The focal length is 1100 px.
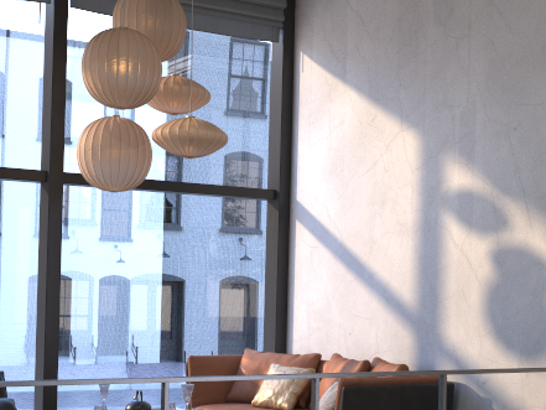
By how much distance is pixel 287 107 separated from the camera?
881cm

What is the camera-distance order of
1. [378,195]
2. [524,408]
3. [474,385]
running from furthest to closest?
[378,195], [474,385], [524,408]

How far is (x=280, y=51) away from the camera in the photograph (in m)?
8.86

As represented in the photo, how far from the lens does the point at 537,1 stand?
20.8 feet

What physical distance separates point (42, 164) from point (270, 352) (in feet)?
6.95

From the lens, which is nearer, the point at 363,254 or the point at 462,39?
the point at 462,39

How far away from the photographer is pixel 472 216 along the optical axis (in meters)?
6.74

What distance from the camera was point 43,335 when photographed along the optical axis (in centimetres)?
780

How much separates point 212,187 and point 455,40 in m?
2.39

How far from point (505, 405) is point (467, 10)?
8.15 ft

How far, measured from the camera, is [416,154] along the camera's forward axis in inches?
288

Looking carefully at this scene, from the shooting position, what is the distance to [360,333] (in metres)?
7.76

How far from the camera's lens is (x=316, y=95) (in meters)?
8.51

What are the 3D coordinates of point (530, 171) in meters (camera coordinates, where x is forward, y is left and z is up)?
(6.29, -1.49, 0.20)

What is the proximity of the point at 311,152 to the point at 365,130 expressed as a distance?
762 millimetres

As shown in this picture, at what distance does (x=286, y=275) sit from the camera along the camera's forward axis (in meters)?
8.72

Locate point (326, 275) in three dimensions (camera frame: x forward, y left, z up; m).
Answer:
(8.22, -0.40, -0.53)

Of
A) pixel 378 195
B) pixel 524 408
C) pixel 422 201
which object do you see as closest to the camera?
pixel 524 408

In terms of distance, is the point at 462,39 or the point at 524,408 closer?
the point at 524,408

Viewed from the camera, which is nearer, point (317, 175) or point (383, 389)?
point (383, 389)

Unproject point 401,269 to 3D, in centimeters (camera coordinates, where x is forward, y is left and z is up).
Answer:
(737, -87, -43)

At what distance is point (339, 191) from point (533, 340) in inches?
92.9

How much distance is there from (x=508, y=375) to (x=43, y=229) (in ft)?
11.4
